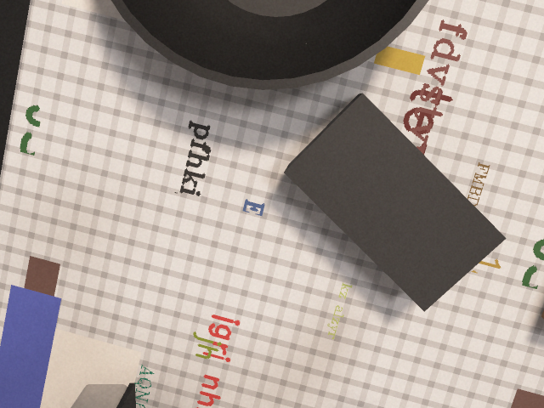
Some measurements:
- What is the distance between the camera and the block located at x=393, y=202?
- approx. 20.6 cm
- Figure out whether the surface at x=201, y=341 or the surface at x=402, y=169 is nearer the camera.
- the surface at x=402, y=169
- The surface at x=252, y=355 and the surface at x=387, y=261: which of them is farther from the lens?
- the surface at x=252, y=355
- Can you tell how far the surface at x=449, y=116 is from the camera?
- approx. 22.8 cm
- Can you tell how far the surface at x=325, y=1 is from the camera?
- approx. 22.1 cm
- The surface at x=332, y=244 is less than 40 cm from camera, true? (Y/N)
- Y
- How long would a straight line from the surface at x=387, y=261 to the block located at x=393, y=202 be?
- approx. 2.0 cm
